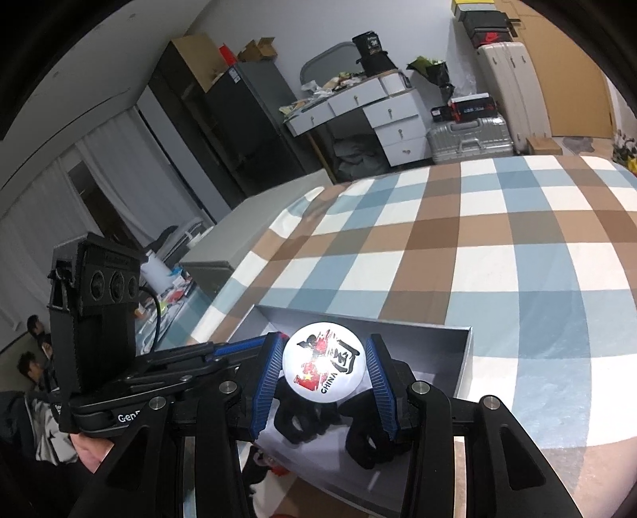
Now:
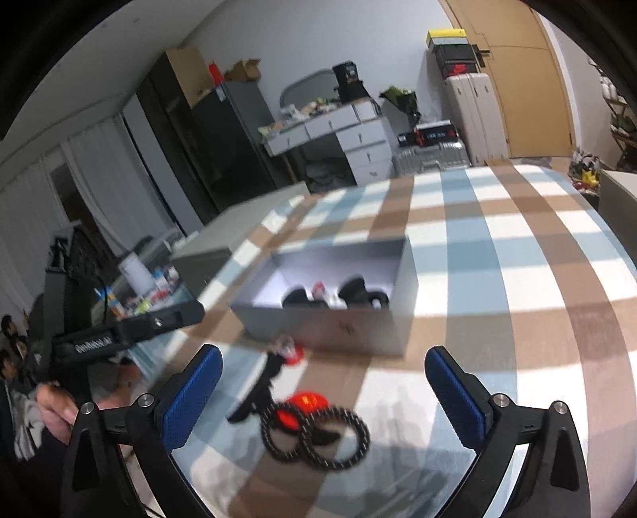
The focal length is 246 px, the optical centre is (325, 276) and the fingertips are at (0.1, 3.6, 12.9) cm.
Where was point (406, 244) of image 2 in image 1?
[469, 337]
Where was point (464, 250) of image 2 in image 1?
[540, 308]
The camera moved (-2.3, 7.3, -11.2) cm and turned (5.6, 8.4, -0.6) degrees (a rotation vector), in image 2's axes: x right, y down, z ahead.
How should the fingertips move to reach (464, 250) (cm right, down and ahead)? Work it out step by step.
Same point in image 1: (540, 308)
Lens distortion: too large to triangulate
Depth ≈ 26.6 cm
Right of the camera ≈ 17.1 cm
Down from the camera ≈ -3.2 cm
From the fingertips = (right, down, depth) − fingertips = (17.1, -3.2, 26.6) − (0.1, 3.6, 12.9) = (17.0, -6.8, 13.7) cm
Would the fingertips close on that exact spot? no
